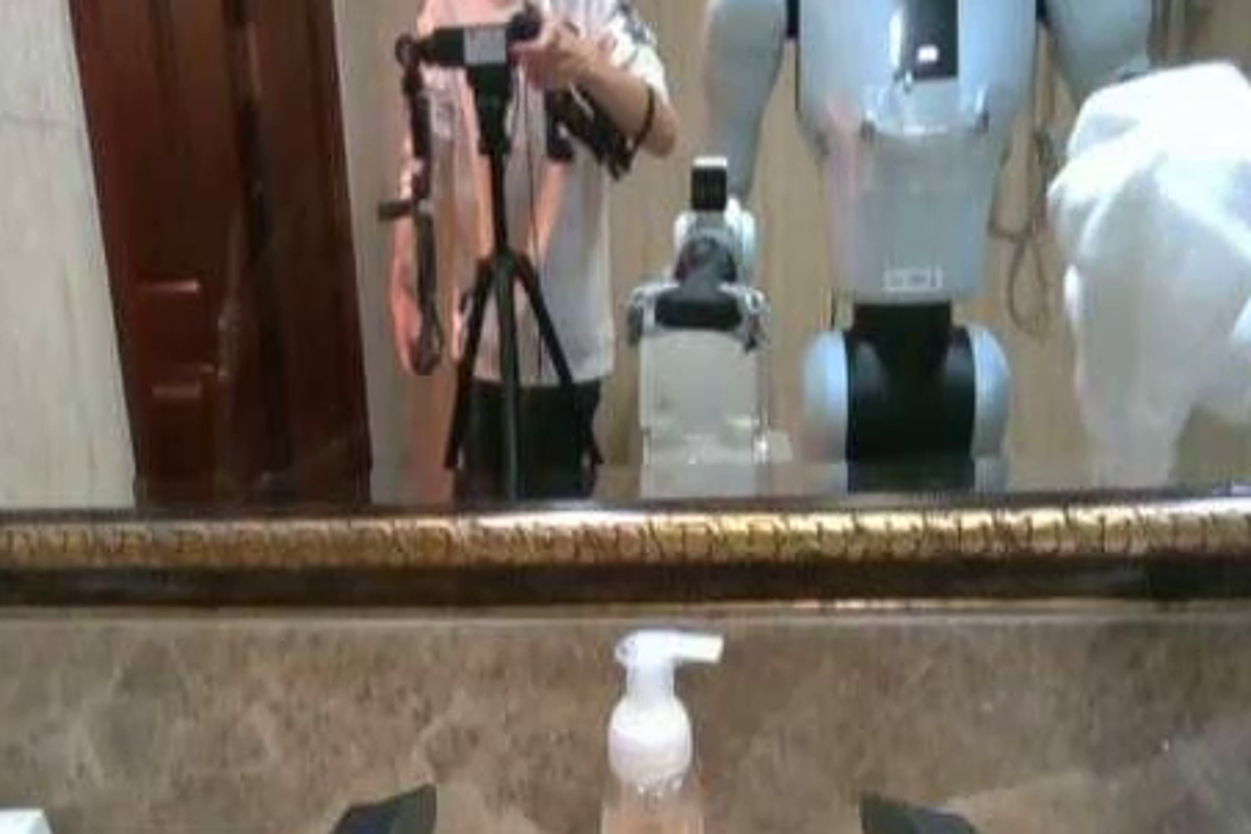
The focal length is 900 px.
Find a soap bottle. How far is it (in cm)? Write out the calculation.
Pixel: (653, 818)
Edge pixels: (610, 771), (696, 778)
Size in pixels = √((696 − 610)² + (778 − 771)²) = 86 px
Physical size ≈ 4.2 cm
Depth = focal length × physical size / size in pixels = 900 × 4.2 / 86 = 44.0 cm
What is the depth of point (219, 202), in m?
1.719
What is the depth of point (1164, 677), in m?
0.511
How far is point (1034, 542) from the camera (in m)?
0.492
